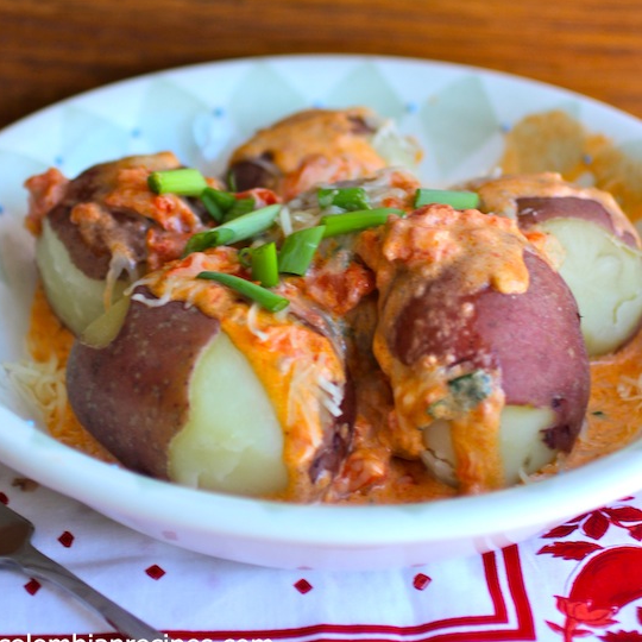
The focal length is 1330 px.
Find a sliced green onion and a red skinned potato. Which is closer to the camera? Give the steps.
Sliced green onion: at (234, 230), depth ≈ 31.9 cm
Red skinned potato: at (477, 346), depth ≈ 28.5 cm
Depths: 28.5 < 31.9
Closer: red skinned potato
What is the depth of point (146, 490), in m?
0.26
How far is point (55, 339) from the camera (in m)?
0.36
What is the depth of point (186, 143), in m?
0.43
